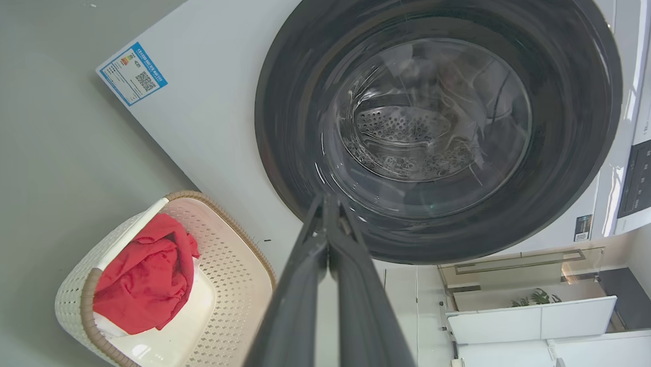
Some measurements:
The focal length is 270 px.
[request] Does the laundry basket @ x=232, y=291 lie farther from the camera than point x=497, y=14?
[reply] Yes.
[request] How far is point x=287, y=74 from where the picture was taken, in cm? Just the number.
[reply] 36.2
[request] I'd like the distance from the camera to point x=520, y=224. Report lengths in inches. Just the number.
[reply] 16.6
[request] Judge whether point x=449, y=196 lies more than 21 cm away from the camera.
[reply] Yes.
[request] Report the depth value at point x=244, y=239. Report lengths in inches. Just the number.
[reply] 18.6
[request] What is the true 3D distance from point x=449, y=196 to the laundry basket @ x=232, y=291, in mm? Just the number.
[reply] 462
